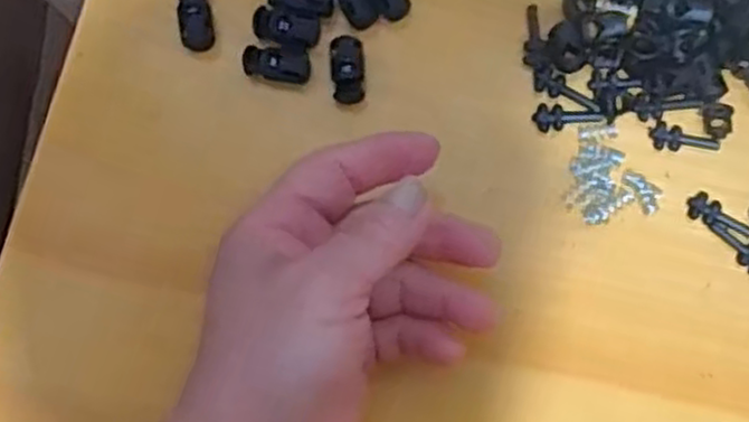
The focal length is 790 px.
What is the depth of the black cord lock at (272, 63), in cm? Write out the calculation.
Edges: (241, 60), (312, 69)
Physical size ≈ 3.0 cm
Apparent size = √((312 − 241)² + (69 − 60)²) = 72 px
Depth = focal length × physical size / apparent size = 790 × 3.0 / 72 = 32.9 cm
